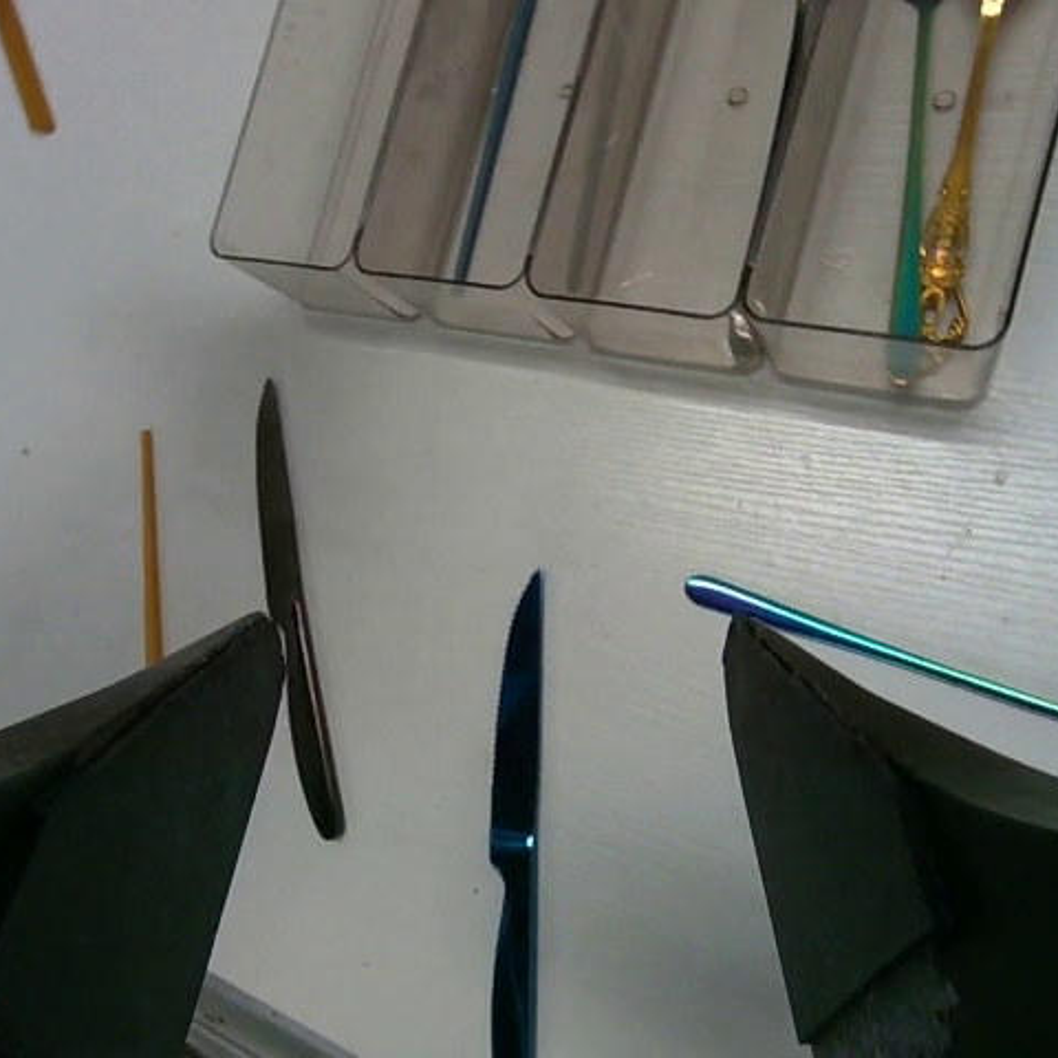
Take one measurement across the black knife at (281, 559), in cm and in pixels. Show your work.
Actual span ~ 20.5 cm
Edge pixels: (258, 408), (325, 837)
Apparent span = sqrt((325 - 258)**2 + (837 - 408)**2) = 434 px
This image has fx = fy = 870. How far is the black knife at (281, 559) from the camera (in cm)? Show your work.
Distance from the camera = focal length * actual span / apparent span = 870 * 20.5 / 434 = 41.1 cm
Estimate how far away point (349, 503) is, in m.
0.40
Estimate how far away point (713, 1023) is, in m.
0.30
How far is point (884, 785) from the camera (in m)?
0.08
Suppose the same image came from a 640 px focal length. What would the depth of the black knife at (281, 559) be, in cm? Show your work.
Distance from the camera = focal length * actual span / apparent span = 640 * 20.5 / 434 = 30.2 cm
